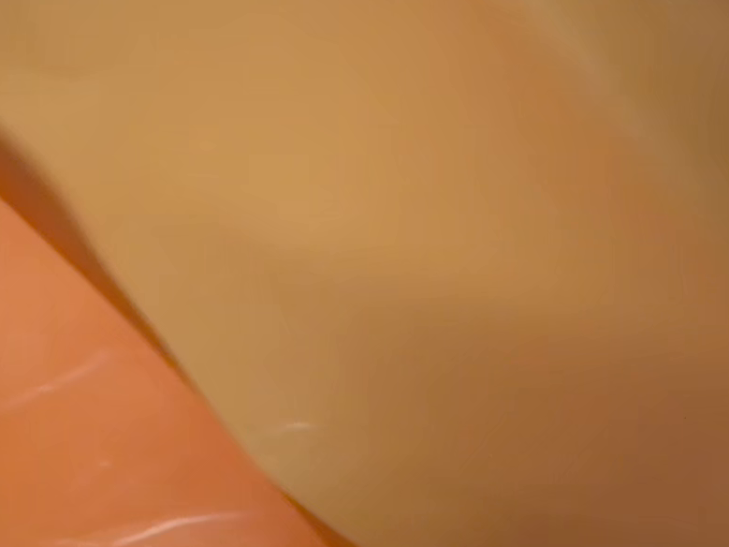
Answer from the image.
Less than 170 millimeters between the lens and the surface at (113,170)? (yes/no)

yes

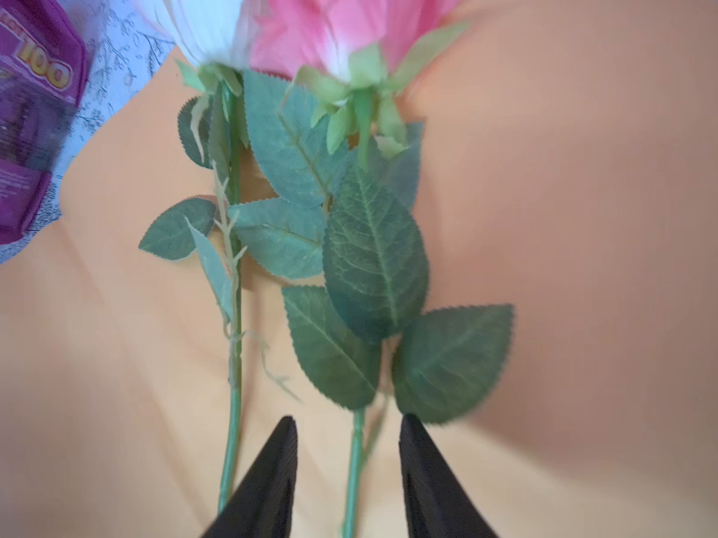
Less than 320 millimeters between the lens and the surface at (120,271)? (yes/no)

yes

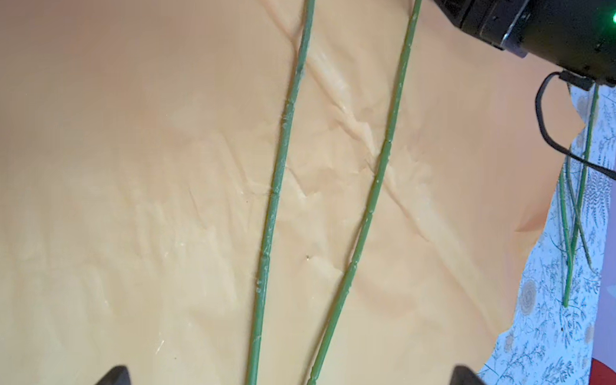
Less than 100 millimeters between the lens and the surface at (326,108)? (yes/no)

no

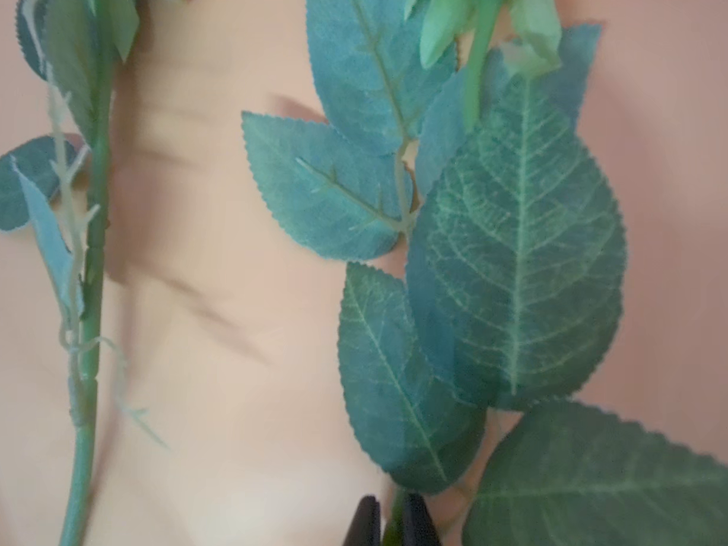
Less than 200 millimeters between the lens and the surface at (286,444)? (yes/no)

yes

